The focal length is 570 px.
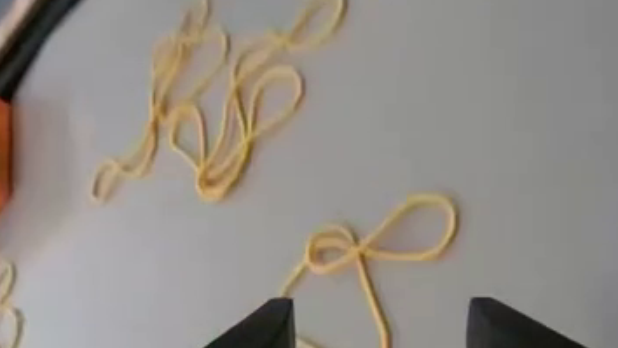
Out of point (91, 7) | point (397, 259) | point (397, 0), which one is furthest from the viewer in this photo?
point (91, 7)

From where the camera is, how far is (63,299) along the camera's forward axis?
399 mm

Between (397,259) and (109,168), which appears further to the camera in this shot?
(109,168)

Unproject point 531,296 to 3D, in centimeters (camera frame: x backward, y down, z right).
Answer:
(-17.9, 4.0, 7.3)

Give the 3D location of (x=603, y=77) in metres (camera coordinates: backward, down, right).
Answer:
(-0.187, -0.032, 0.098)

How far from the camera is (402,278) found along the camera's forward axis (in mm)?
215

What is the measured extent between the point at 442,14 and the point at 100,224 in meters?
0.272

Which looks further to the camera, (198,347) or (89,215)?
(89,215)

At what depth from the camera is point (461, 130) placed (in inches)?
8.62

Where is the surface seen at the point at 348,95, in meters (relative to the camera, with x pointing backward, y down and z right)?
(-0.268, -0.036, 0.019)

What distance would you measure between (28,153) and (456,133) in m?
0.446

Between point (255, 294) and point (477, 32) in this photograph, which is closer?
point (477, 32)

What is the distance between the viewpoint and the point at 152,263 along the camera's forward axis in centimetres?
33.6

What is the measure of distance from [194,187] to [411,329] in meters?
0.170

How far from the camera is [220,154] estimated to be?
1.054ft

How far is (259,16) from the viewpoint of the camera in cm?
34.0

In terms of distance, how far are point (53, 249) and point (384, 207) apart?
0.310m

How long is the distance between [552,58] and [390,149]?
0.234 feet

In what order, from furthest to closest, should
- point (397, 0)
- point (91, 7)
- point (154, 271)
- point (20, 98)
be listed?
point (20, 98) > point (91, 7) > point (154, 271) > point (397, 0)

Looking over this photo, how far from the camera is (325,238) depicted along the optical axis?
0.248 m

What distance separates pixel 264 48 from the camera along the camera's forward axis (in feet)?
1.069

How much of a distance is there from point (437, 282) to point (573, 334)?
0.169 feet

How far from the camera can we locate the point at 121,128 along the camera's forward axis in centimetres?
41.9
